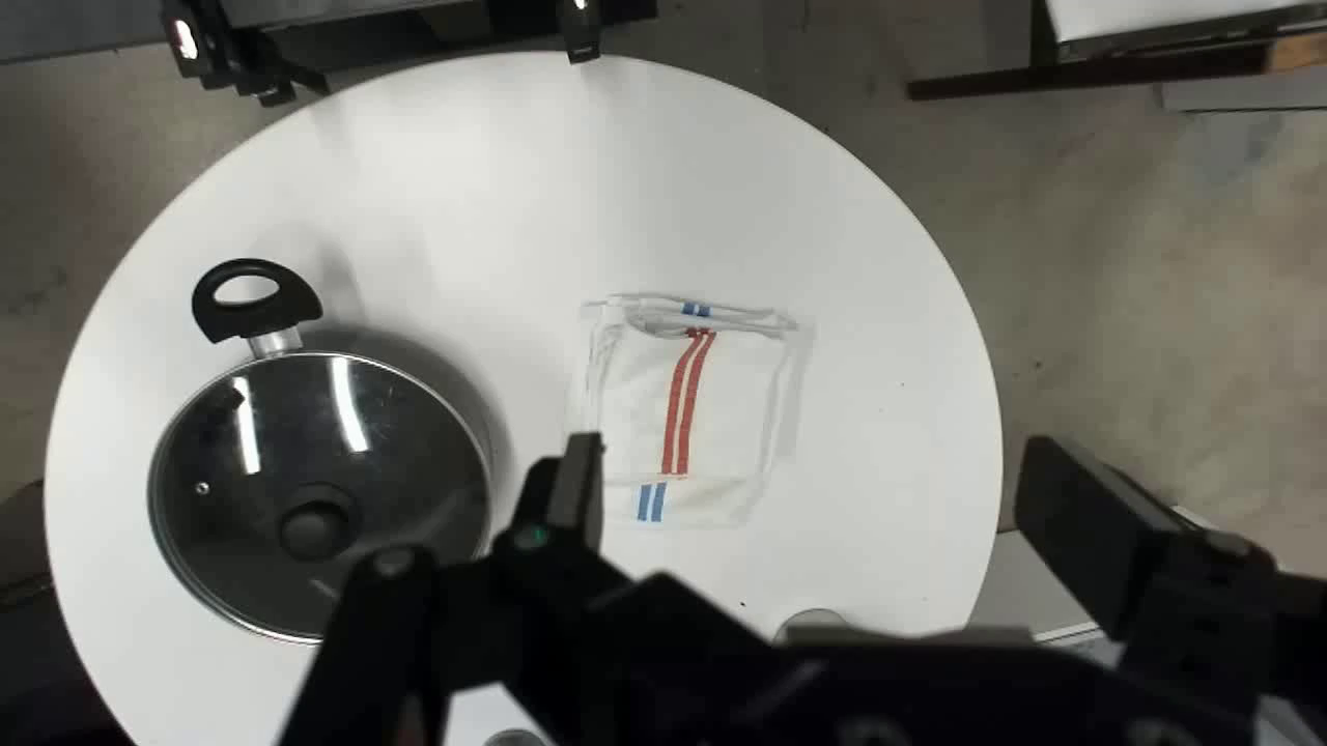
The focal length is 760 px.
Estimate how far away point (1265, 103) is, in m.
1.32
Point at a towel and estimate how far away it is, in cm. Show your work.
Pixel: (679, 386)
Endpoints: (662, 523), (692, 300)
Size in pixels = √((692 - 662)² + (523 - 300)²) = 225 px
Real size ≈ 21.0 cm
Depth = focal length × real size / size in pixels = 760 × 21.0 / 225 = 70.9 cm
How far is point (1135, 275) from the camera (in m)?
1.54
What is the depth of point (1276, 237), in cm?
156.8
